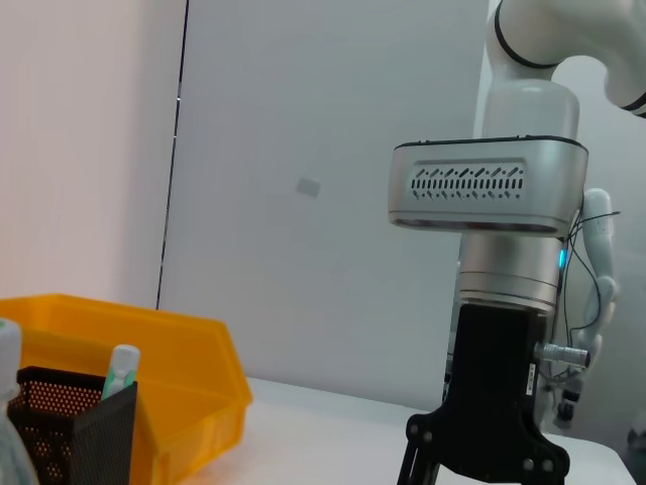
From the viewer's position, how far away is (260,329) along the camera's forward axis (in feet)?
2.67

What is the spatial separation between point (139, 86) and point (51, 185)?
186 millimetres

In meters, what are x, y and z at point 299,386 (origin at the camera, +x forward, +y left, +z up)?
(0.795, 0.022, -0.183)

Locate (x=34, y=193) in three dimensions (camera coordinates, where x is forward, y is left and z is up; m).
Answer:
(0.618, 0.280, 0.051)

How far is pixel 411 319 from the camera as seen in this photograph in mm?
773

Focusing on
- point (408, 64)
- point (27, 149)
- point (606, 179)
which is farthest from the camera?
point (606, 179)

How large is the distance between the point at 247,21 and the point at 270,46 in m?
0.05

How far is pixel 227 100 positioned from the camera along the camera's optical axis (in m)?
0.82

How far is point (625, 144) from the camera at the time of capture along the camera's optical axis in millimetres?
2400

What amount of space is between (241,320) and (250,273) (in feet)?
0.21

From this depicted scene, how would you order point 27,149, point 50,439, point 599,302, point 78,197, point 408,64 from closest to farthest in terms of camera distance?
point 50,439, point 27,149, point 78,197, point 408,64, point 599,302

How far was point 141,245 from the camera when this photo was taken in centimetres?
79.8

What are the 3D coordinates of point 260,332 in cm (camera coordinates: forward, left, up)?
(81.3, 7.3, -11.6)

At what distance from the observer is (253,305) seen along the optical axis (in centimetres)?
81.4

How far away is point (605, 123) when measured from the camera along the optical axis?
7.912 feet

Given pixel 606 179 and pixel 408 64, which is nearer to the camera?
pixel 408 64

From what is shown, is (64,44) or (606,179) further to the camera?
(606,179)

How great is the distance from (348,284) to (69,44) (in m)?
0.42

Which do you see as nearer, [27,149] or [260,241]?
[27,149]

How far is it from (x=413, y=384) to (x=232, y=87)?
0.45 metres

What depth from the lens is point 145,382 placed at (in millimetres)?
534

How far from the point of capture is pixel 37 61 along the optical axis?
60.2 cm

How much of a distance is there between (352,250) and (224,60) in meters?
0.30
